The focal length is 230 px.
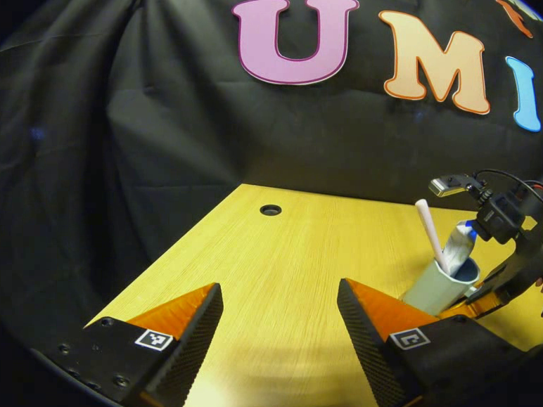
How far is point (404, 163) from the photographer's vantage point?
0.522 metres

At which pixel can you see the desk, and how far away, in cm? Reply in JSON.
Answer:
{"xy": [282, 249], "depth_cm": 42.7}

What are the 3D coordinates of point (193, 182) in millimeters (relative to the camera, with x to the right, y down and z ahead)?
(-235, -69, 642)

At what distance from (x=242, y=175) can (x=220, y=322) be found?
1.576 feet

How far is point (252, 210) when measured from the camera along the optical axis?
0.556 meters

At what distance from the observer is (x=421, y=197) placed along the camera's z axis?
56.4 centimetres

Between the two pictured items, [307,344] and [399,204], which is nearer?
[307,344]

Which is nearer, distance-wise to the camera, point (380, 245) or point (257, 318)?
point (257, 318)

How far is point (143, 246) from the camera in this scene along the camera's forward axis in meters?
0.788

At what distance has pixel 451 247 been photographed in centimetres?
20.3

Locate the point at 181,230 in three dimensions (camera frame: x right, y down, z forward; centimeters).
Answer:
(-31.4, 10.9, 73.4)

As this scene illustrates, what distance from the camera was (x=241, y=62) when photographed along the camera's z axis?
45.1 cm

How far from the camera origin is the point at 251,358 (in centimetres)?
21.6

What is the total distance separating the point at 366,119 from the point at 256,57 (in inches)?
12.66

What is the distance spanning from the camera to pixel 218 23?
1.264ft

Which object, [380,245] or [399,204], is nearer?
[380,245]

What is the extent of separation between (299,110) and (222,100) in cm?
20.6

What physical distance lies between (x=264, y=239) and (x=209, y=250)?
115mm
